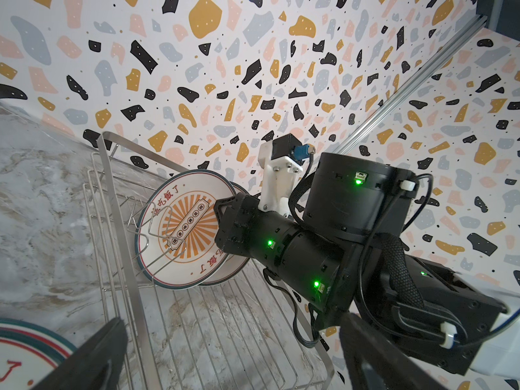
To point the jaws dead-on at the dish rack @ (211, 336), how much should they move horizontally and vertically in the gripper frame (m)? Just the number. Count right and down as positive.
Answer:
-0.032, 0.256
How far does the arm still need to advance before the fingertips are even with the dish rack @ (211, 336) (m)? Just the number.
Answer:
0.172
Measure the sideways offset of the plate @ (179, 253) from the jaws. Give it in m. Just the number. Positive means right.
Answer:
-0.078
